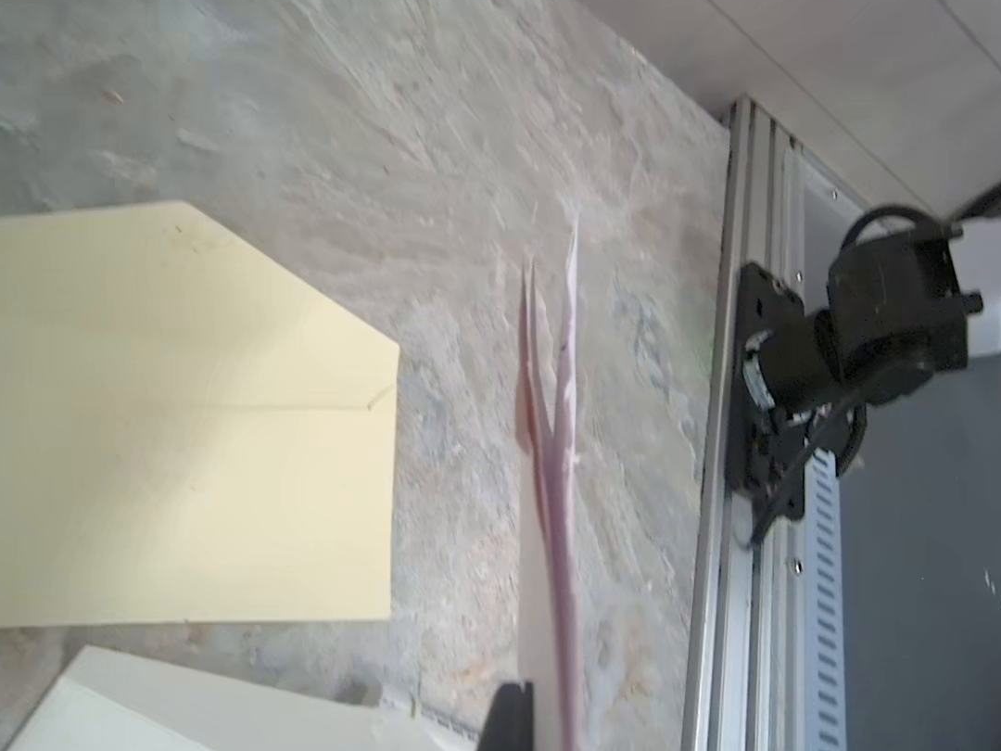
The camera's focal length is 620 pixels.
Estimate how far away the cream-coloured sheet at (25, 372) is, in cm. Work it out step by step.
Actual size ≈ 15.6 cm
Edges: (22, 217), (32, 624)
Size in the image = √((32 - 22)² + (624 - 217)²) = 407 px
Depth = focal length · actual size / size in the image = 620 · 15.6 / 407 = 23.8 cm
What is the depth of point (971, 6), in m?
0.544
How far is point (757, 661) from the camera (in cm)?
39.3
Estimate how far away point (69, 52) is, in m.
0.304
